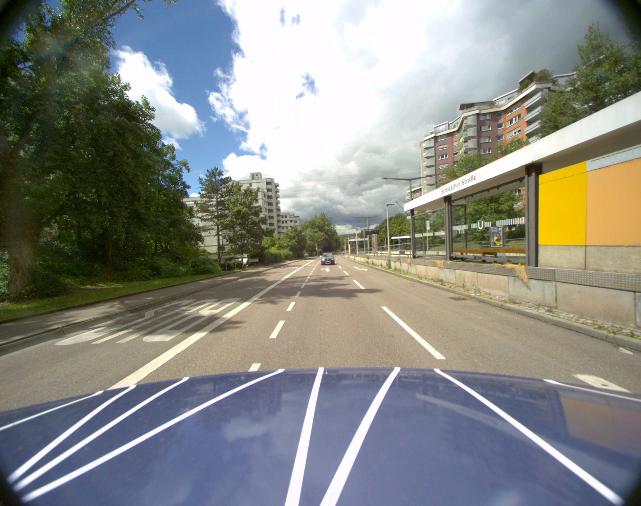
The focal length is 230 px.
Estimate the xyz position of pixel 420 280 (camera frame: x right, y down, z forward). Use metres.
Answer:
(4.72, 1.17, 10.71)

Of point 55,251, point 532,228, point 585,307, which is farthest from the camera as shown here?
point 55,251

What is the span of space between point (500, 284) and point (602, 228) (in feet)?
8.56

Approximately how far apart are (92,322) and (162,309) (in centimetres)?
182

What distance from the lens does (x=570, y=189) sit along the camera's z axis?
4358 mm

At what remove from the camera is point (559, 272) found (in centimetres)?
469

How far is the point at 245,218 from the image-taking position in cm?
2446

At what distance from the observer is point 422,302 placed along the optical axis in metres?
6.89

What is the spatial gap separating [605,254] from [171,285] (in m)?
15.1

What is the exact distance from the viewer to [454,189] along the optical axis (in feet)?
26.3

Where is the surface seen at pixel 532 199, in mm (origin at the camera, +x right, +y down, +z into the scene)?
(4841, -1291, 5176)

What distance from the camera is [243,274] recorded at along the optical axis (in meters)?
17.9

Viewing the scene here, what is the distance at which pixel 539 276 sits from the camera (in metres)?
5.07

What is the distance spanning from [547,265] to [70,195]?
15.0 metres

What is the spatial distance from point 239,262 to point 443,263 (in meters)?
21.4

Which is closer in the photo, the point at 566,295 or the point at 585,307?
the point at 585,307

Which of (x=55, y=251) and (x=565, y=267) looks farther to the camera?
(x=55, y=251)

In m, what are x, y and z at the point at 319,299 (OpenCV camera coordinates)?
(-0.08, 1.56, 7.92)

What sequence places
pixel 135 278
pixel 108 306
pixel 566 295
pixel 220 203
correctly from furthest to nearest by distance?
pixel 220 203 → pixel 135 278 → pixel 108 306 → pixel 566 295

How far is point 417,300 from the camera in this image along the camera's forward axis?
733 centimetres

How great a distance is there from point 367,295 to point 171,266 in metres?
17.5

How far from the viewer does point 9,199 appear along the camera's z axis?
24.3ft
